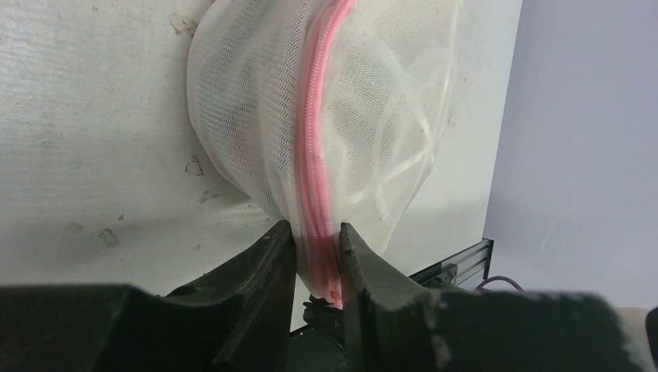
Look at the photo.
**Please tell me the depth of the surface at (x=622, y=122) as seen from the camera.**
Depth: 57.3 cm.

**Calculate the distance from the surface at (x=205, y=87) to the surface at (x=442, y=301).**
Looks like 16.2 cm.

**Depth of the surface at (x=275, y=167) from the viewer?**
The camera is 12.9 cm from the surface at (x=275, y=167).

